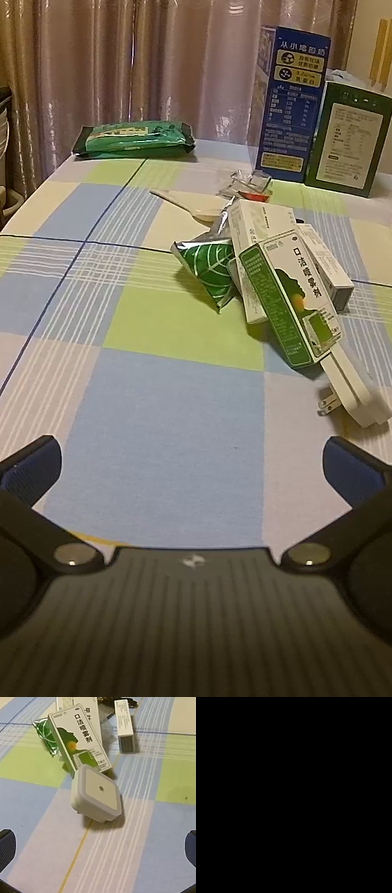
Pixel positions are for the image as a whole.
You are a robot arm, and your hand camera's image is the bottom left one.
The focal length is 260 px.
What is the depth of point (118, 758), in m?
0.437
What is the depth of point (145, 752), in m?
0.441
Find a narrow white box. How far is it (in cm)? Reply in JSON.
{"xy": [124, 726], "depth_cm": 43.9}
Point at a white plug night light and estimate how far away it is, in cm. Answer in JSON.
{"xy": [96, 796], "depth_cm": 31.0}
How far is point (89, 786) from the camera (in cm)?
31.3
